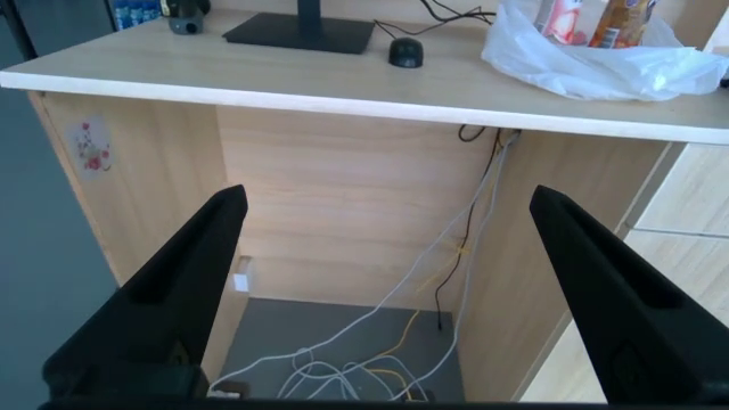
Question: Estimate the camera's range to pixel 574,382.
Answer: 73 centimetres

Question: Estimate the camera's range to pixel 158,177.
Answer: 70 centimetres

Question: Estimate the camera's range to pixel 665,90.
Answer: 41 centimetres

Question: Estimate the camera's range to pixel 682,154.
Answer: 43 centimetres

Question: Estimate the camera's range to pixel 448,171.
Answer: 97 centimetres

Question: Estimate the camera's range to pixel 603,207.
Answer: 55 centimetres

